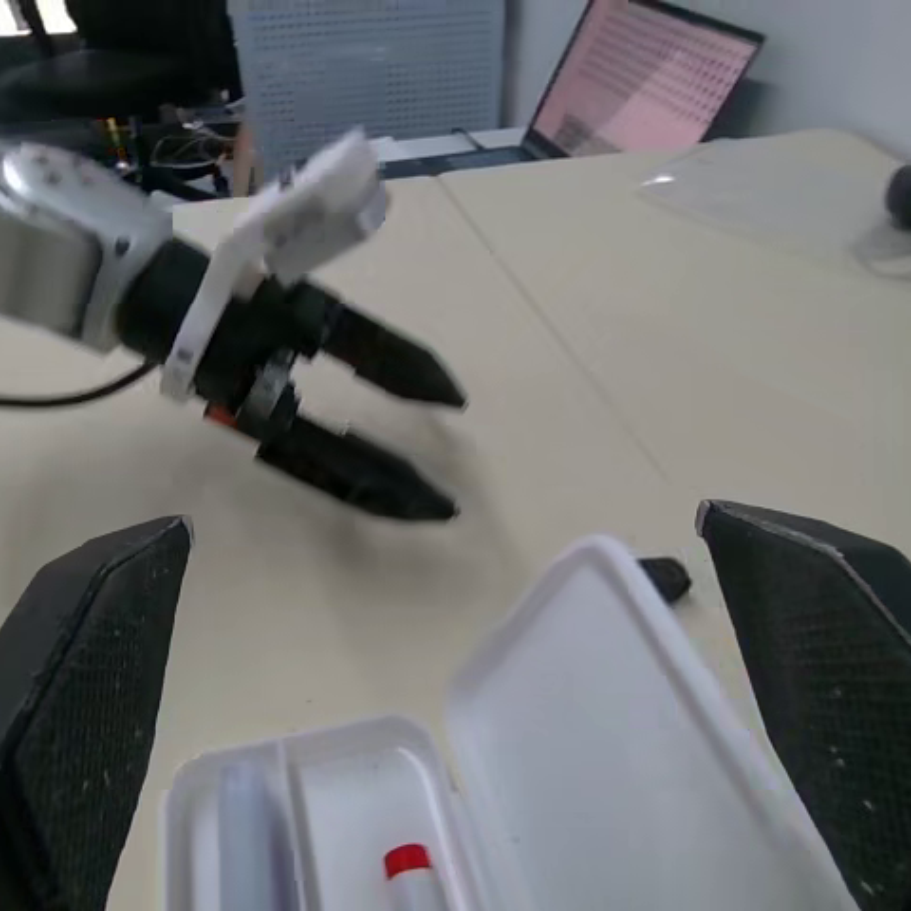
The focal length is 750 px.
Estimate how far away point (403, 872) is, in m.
0.214
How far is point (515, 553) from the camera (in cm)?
31.6
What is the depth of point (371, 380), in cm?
33.3
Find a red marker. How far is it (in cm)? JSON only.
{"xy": [412, 872], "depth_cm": 21.4}
